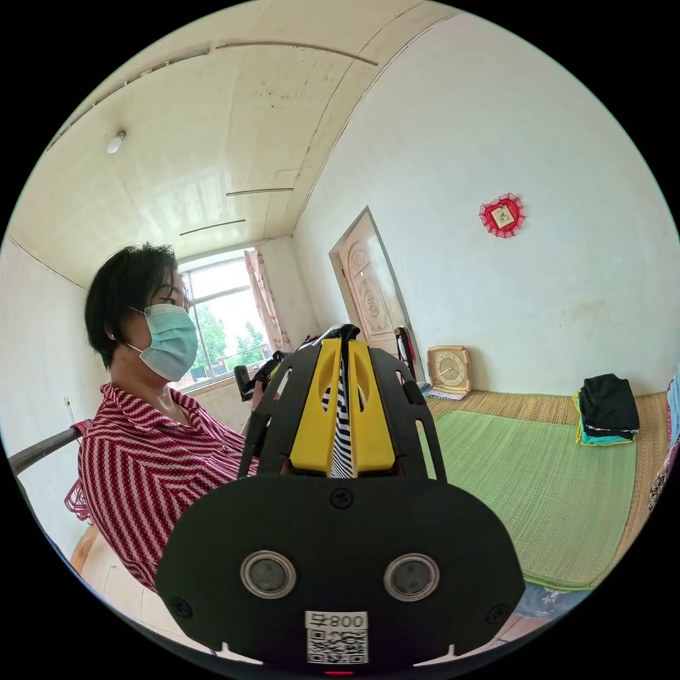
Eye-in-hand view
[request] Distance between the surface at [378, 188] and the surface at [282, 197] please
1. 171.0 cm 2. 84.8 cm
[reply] 1
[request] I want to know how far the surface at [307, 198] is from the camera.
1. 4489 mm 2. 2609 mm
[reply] 2
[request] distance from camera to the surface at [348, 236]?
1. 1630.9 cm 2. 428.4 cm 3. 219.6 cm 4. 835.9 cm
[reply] 3
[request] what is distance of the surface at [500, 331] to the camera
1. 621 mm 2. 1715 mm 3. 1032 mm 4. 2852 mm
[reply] 3
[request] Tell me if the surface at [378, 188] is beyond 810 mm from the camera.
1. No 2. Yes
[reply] 2
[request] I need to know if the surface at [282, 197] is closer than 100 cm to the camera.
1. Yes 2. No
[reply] 2
